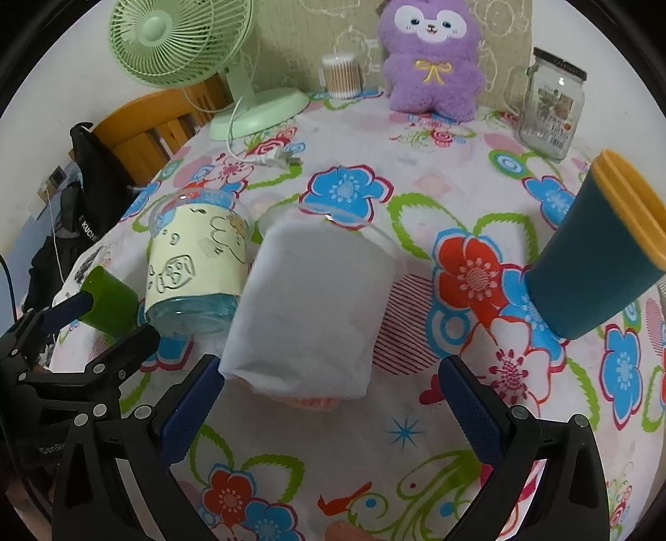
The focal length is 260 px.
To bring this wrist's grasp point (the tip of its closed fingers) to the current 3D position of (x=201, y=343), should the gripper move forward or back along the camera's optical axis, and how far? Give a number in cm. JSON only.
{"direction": "forward", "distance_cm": 2.7}

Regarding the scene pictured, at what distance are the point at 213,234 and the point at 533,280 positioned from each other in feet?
0.65

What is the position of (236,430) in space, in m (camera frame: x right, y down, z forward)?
(-0.055, 0.086, 0.124)

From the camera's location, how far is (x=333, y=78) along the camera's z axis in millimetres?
304

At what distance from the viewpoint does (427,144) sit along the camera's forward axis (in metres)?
0.23

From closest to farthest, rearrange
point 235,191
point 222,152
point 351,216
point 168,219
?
point 168,219, point 351,216, point 235,191, point 222,152

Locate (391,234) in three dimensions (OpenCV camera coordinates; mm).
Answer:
(42, -35, 176)

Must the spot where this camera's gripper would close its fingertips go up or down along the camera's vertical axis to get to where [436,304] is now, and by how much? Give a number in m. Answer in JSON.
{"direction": "up", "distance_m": 0.024}

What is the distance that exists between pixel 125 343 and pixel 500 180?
0.31 meters

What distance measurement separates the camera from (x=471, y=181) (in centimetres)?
19.5

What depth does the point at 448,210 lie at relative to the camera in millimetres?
180

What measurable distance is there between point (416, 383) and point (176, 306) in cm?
13.1

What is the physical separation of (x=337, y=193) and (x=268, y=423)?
178mm

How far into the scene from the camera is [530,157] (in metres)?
0.21

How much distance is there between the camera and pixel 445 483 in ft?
0.30

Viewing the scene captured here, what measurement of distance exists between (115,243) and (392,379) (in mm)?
351

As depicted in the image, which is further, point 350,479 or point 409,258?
point 409,258

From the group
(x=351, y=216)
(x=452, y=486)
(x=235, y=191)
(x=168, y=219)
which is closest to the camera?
(x=452, y=486)

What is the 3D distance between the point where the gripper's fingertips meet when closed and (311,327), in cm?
3.8

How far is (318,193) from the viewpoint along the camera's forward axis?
0.21m

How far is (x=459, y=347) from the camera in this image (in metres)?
0.13

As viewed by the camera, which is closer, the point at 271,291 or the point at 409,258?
the point at 271,291

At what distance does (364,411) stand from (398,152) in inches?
9.11

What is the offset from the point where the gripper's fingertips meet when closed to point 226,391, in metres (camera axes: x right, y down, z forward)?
(-0.065, 0.029, 0.008)

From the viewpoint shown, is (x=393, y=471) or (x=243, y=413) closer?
(x=393, y=471)

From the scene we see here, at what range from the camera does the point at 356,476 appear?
0.341 feet

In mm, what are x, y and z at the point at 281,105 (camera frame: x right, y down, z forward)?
(-73, -261, 305)
